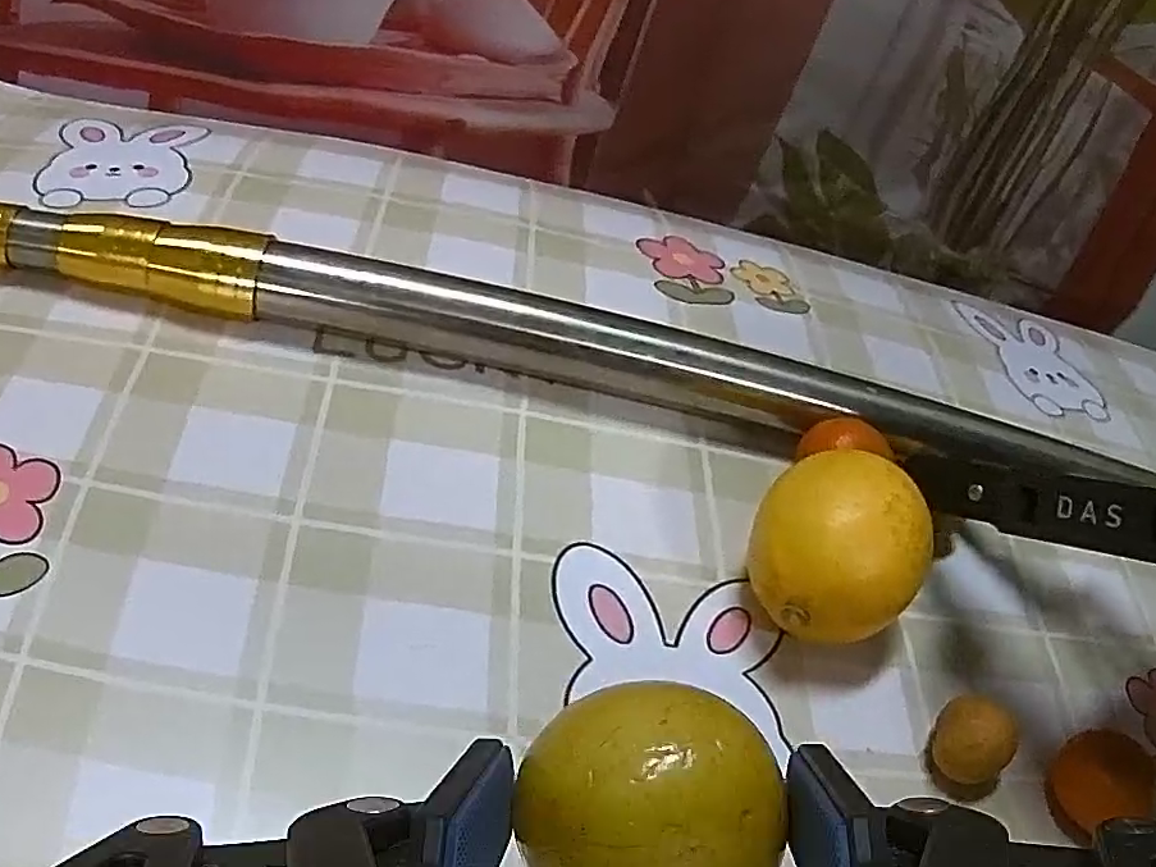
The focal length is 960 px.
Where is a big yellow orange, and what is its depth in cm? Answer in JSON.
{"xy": [842, 529], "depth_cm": 26.7}
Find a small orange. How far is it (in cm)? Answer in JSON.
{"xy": [1099, 777], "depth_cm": 27.0}
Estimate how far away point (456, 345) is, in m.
0.319
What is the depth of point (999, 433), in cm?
36.1
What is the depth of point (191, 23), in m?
0.491
